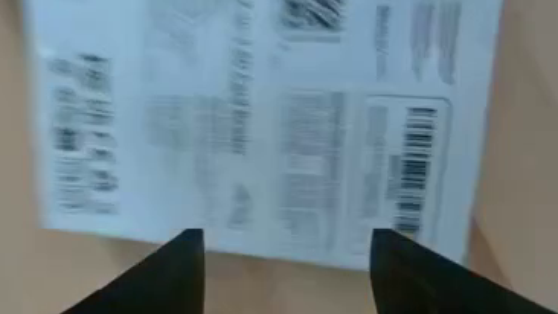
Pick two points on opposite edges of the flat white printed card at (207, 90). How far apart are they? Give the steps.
Physical size: about 10.9 cm
Edges: (34, 90), (490, 90)
Size in the image = 490 - 34 = 456 px
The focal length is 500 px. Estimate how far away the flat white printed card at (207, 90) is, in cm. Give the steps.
Distance = focal length * physical size / size in the image = 500 * 10.9 / 456 = 12.0 cm
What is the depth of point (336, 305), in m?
0.14
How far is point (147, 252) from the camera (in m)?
0.16
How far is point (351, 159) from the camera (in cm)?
12.0
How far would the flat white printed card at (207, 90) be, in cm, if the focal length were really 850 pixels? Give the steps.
Distance = focal length * physical size / size in the image = 850 * 10.9 / 456 = 20.3 cm
